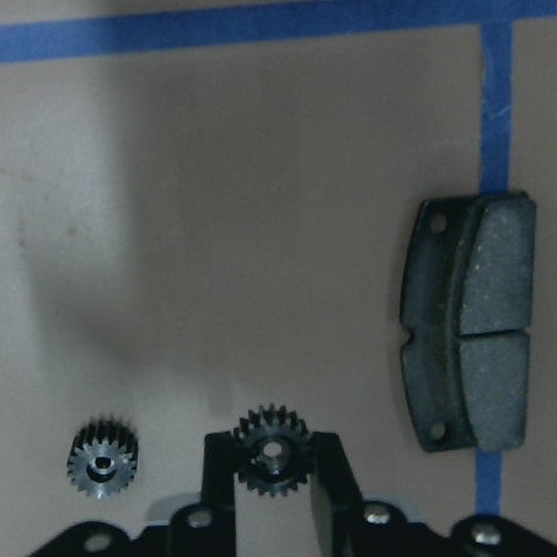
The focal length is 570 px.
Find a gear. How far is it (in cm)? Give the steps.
Location: (102, 459)
Opposite edges: (102, 421), (102, 497)
Size in the image = 497 − 421 = 76 px
Actual size ≈ 2.3 cm
Distance from the camera = focal length × actual size ÷ size in the image = 570 × 2.3 ÷ 76 = 17.2 cm
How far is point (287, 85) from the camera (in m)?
0.167
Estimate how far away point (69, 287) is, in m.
0.174
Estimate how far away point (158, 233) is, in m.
0.173
